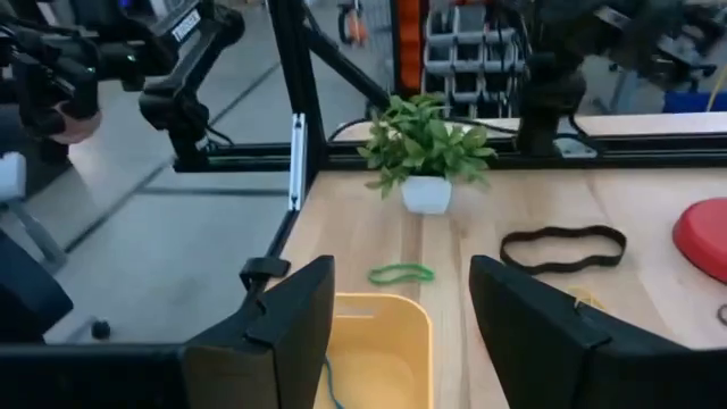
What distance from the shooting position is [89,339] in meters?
1.370

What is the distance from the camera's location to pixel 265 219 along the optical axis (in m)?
1.824

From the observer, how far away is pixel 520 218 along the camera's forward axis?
1.594 ft

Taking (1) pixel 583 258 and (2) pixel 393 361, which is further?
(1) pixel 583 258

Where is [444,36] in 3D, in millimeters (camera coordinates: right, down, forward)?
(415, -886, 1918)

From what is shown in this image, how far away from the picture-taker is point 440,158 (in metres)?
0.430

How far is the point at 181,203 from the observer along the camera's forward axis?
202.1 cm

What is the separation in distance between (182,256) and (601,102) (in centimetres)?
267.6

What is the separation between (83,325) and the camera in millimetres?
1418

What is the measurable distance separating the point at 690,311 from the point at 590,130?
369 mm

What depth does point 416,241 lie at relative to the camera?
47.5 centimetres

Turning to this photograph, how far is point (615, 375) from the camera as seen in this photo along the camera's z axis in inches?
2.07

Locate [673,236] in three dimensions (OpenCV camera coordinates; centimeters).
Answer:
(36.3, 3.6, 42.9)

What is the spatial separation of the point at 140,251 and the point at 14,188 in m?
1.006

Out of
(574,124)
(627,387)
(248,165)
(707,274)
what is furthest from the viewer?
(248,165)

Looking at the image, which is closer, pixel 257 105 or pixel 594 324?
pixel 594 324

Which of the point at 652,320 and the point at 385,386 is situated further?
the point at 652,320

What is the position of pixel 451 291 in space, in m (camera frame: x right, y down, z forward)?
(0.095, 0.094, 0.405)

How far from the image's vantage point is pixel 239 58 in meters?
4.099

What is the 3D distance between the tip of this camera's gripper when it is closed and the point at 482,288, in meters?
0.024

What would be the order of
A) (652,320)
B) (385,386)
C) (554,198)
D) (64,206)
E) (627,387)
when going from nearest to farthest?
(627,387)
(385,386)
(652,320)
(554,198)
(64,206)

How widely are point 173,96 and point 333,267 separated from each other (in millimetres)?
595

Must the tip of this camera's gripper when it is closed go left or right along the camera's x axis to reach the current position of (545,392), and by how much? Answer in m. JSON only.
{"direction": "right", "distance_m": 0.024}

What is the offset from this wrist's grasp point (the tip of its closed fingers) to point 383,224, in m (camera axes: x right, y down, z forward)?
(0.014, 0.006, 0.399)

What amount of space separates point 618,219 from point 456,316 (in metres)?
0.262

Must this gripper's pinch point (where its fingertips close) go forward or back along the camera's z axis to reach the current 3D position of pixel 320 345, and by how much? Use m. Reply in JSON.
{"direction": "back", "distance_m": 0.022}

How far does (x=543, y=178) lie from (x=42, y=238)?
1.294m
